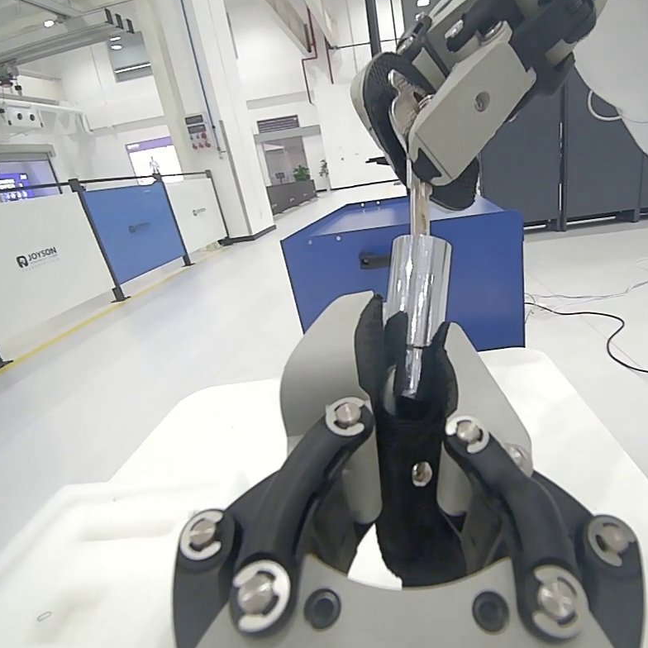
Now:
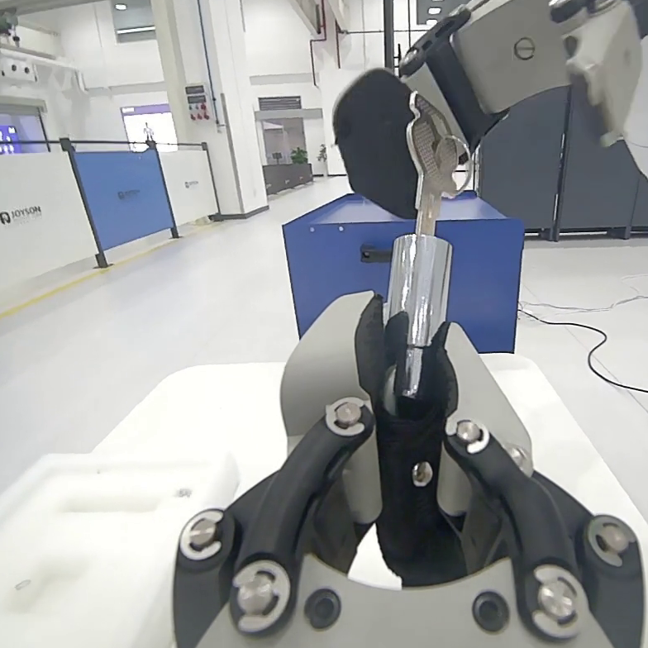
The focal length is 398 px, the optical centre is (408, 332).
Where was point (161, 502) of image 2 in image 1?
[175, 524]
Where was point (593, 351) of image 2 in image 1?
[611, 338]
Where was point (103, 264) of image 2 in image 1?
[121, 298]
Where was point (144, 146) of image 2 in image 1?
[151, 179]
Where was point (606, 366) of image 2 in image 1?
[625, 352]
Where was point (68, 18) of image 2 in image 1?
[66, 63]
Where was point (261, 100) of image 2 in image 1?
[260, 123]
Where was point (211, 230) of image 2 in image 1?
[221, 254]
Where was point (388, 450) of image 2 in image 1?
moved
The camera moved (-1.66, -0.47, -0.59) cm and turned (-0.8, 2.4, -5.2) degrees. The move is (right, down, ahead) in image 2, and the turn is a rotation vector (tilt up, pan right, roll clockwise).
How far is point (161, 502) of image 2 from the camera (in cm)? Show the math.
In image 1: (175, 524)
Lens distortion: too large to triangulate
Depth: about 35.3 cm
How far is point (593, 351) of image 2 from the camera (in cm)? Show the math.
In image 1: (611, 338)
Lens distortion: small
Without the rotation = (611, 338) rotated by (0.8, -2.4, 5.2) degrees = (589, 350)
Parallax in x = 589 - 593 = -4 px, too small to triangulate
Depth: about 196.2 cm
